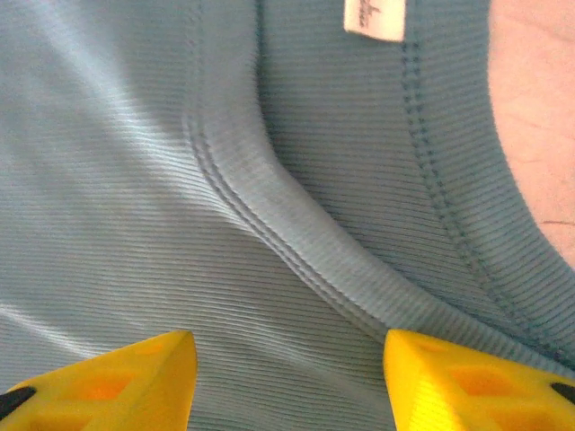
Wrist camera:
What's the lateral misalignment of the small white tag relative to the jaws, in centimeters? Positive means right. 2.1
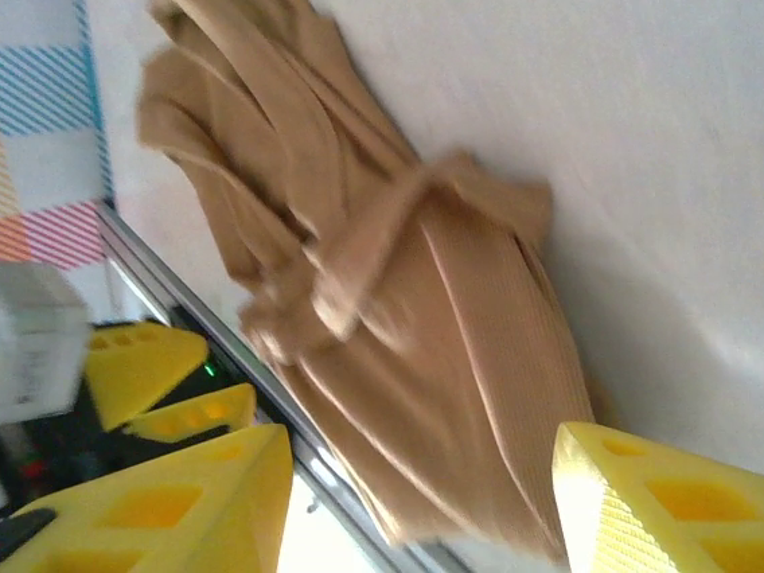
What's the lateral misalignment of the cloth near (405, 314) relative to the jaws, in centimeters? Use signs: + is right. -0.5
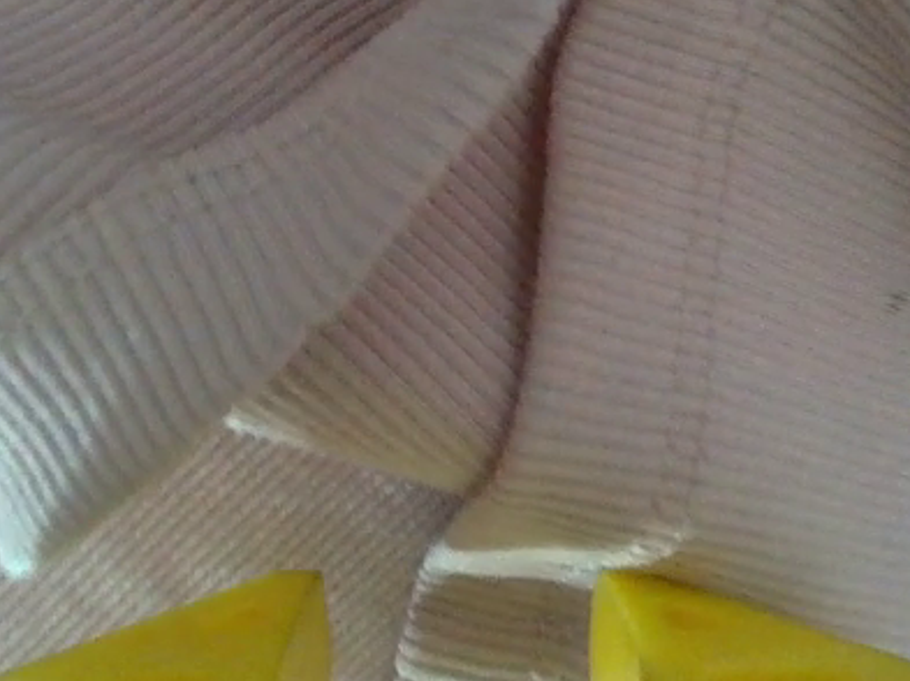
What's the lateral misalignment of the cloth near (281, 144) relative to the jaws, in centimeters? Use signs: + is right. -1.5
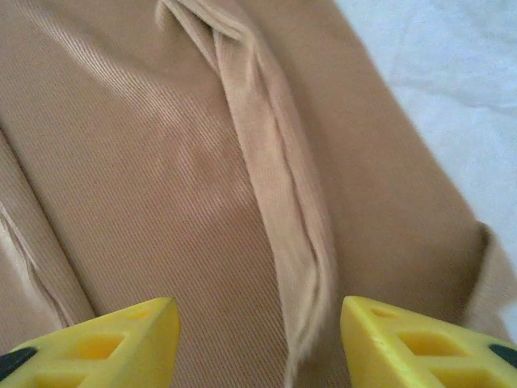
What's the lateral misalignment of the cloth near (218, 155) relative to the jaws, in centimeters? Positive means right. -1.8
